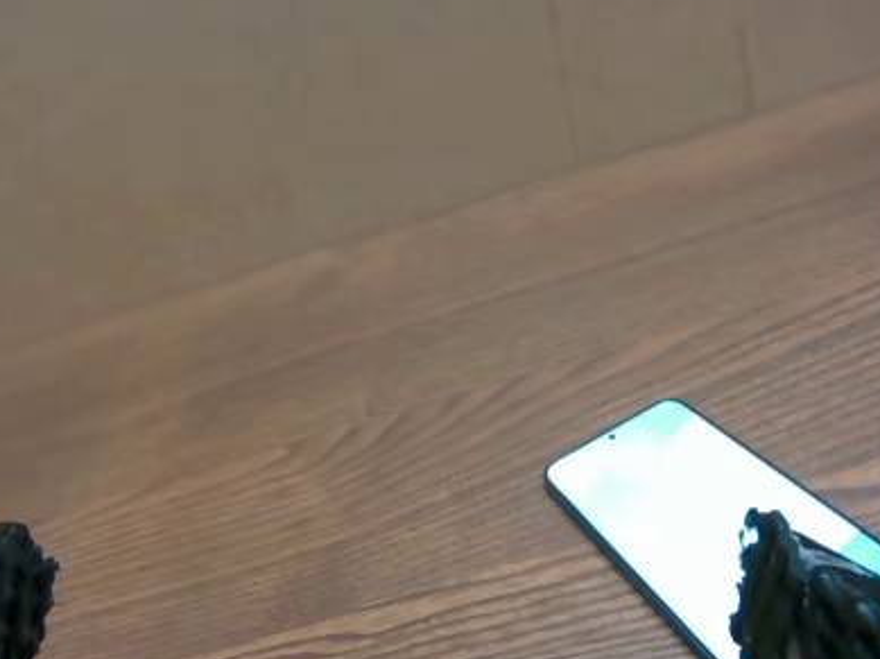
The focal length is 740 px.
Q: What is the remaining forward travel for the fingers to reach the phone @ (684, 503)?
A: 6.1 inches along the approach axis.
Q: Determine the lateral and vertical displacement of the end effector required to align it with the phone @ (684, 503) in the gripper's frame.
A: Move 4.4 inches to the right and 5.0 inches down.
